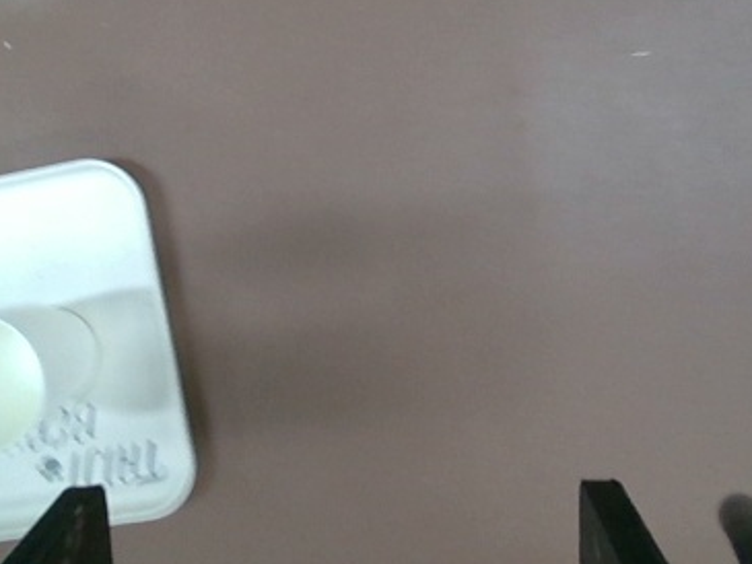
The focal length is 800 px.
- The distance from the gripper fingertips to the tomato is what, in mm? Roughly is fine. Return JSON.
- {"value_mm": null}
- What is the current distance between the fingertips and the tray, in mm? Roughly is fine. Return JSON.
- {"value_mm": 350}
